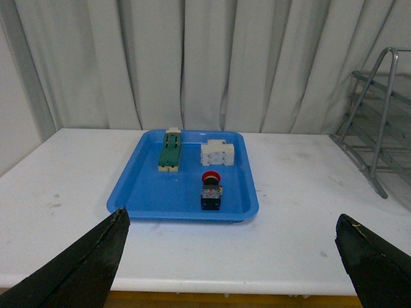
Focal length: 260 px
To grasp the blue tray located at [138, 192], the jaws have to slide left.
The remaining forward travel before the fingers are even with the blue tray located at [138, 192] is 32.7 centimetres.
